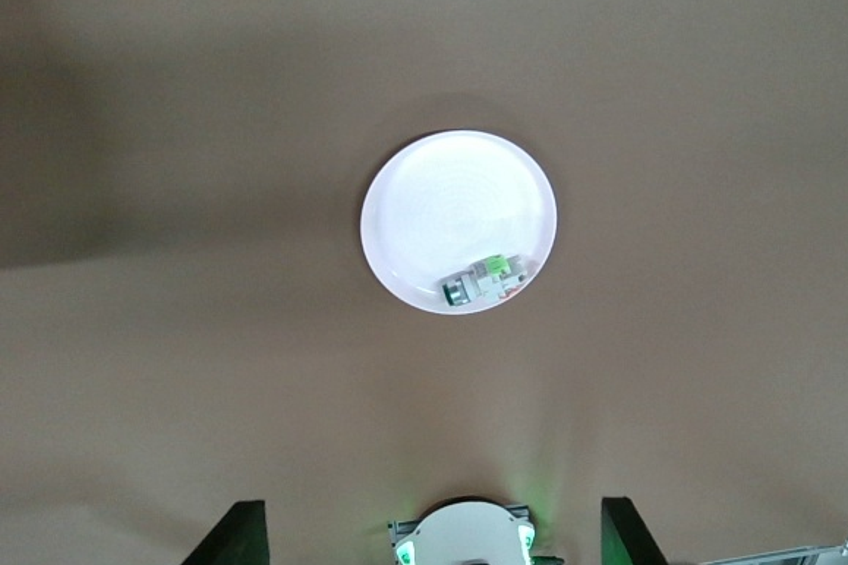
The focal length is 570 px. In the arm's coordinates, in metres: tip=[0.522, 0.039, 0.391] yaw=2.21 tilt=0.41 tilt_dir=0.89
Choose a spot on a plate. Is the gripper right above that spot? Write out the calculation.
Plate: pixel (460, 201)
Where the gripper would land: (406, 155)
Offset right in the image ≈ 0.048 m
Offset up in the image ≈ -0.047 m
Image right, in the arm's axes = (cos(yaw), sin(yaw)) = (cos(2.21), sin(2.21)) = (-0.597, 0.803)
Image up, in the arm's axes = (-sin(yaw), cos(yaw)) = (-0.803, -0.597)
Move = offset right · image right + offset up · image up = 0.048 · (-0.597, 0.803) + (-0.047) · (-0.803, -0.597) = (0.009, 0.067) m
New position = tip + move = (0.522, 0.039) + (0.009, 0.067) = (0.531, 0.106) m
Length of the move = √(0.009² + 0.067²) = 0.068 m
Lined up (within 0.02 m)? 0.068 ≥ 0.02, so no
